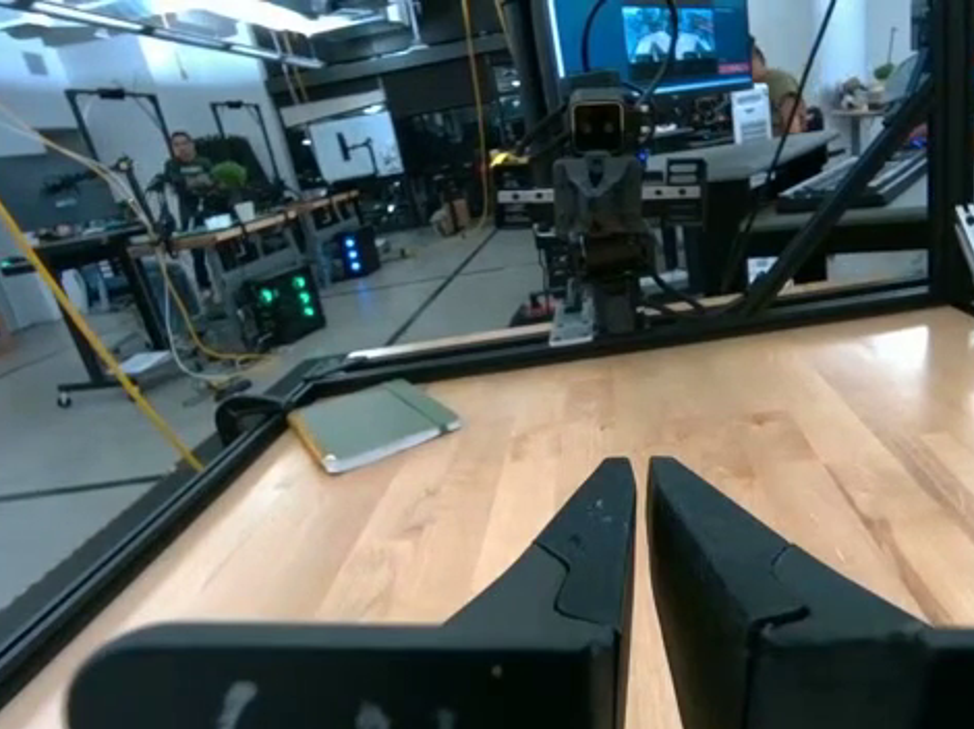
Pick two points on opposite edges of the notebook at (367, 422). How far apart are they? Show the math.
True size ~ 13.0 cm
Endpoints: (307, 446), (431, 398)
Size in pixels = sqrt((431 - 307)**2 + (446 - 398)**2) = 133 px
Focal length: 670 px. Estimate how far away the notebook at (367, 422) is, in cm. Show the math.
Distance = focal length * true size / size in pixels = 670 * 13.0 / 133 = 65.5 cm
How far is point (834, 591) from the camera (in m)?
0.064
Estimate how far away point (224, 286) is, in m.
4.481
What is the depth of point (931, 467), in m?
0.440
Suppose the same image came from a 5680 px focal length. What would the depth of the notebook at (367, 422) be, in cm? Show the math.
Distance = focal length * true size / size in pixels = 5680 * 13.0 / 133 = 555.2 cm
